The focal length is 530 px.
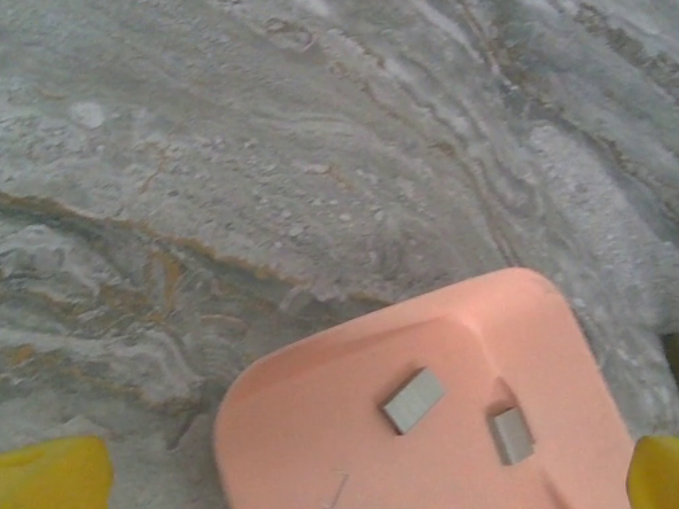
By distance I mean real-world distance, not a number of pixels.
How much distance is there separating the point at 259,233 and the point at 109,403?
76 mm

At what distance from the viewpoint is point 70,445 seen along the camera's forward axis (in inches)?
3.35

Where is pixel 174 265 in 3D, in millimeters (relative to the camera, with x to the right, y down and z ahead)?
(-56, 4, 181)

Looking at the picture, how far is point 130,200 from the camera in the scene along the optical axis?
0.601ft

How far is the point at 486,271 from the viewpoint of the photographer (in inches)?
9.16

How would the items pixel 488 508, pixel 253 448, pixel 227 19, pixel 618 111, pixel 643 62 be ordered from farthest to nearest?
pixel 643 62 > pixel 618 111 > pixel 227 19 > pixel 488 508 > pixel 253 448

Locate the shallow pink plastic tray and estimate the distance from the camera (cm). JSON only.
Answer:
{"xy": [462, 335], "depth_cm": 21.3}

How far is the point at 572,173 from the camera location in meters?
0.28

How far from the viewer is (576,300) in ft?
0.81

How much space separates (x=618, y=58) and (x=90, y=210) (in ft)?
1.06

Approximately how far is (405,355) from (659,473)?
0.12 meters

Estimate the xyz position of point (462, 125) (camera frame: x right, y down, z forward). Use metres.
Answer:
(0.060, -0.063, 0.257)

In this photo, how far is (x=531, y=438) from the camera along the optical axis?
20.6 cm

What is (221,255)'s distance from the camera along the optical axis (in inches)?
7.44

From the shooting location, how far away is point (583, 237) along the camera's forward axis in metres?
0.26

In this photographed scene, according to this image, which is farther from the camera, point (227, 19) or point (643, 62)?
point (643, 62)

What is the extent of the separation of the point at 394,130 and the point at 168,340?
0.440 feet
